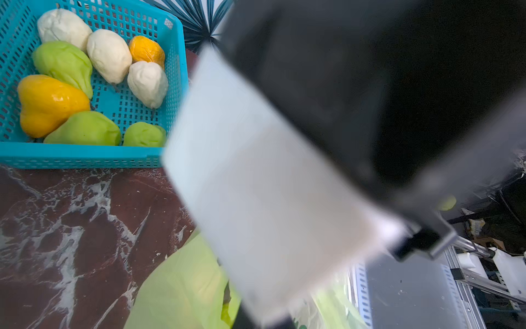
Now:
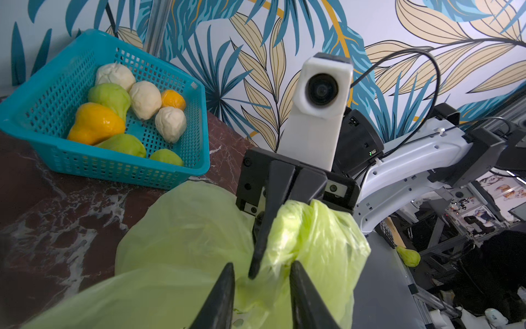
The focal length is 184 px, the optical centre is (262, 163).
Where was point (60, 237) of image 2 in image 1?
[44, 240]
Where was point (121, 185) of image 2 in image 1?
[102, 171]
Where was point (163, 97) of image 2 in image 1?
[132, 48]
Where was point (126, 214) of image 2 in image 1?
[114, 203]
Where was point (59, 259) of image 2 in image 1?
[47, 264]
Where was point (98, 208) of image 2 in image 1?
[80, 202]
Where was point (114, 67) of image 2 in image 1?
[56, 16]
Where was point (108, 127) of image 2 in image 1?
[62, 105]
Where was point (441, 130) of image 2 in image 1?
out of view
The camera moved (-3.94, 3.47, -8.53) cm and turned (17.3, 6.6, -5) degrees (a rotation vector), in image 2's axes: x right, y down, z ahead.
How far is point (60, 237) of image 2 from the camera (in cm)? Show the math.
In image 1: (44, 240)
Lens distortion: small
Without the rotation = (44, 240) rotated by (-17.3, -6.6, 5) degrees = (-85, 311)
Disparity in x = -85 − 60 = -145 px
Pixels from centre = -85 − 262 = -347 px
Depth = (focal length × move right − pixels from centre × move ahead) / disparity = (184 × (-3.94) − (-347) × (-8.53)) / (-145) = (-724.96 − 2959.91) / (-145) = -3684.87 / (-145) = 25.4 cm
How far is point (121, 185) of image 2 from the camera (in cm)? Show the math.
In image 1: (102, 171)
Lens distortion: small
Without the rotation = (102, 171) rotated by (-17.3, -6.6, 5) degrees = (47, 216)
Disparity in x = 47 − 121 = -74 px
Pixels from centre = 47 − 262 = -215 px
Depth = (focal length × move right − pixels from centre × move ahead) / disparity = (184 × (-3.94) − (-215) × (-8.53)) / (-74) = (-724.96 − 1833.95) / (-74) = -2558.91 / (-74) = 34.6 cm
